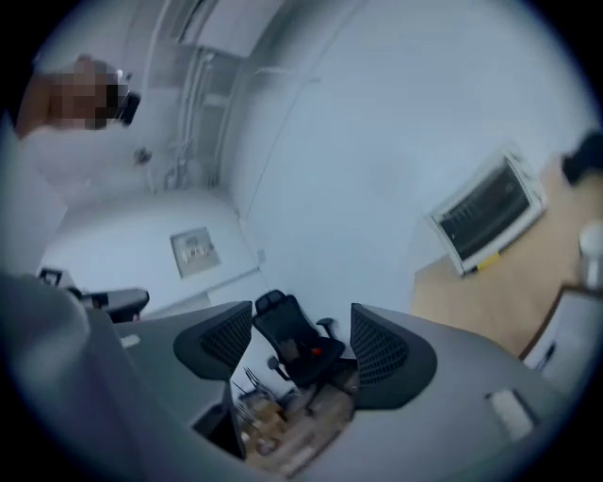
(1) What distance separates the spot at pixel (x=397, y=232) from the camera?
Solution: ~678 mm
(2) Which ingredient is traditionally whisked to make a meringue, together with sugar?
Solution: Egg whites
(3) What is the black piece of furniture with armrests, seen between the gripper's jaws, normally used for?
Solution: It is normally used for sitting, typically at a desk.
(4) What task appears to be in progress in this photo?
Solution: Unclear; possibly moving a gripper near a table
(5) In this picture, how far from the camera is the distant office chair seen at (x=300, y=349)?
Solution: ~1159 mm
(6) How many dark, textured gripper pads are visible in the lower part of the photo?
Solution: Two
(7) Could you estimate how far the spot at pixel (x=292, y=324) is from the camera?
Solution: ~1323 mm
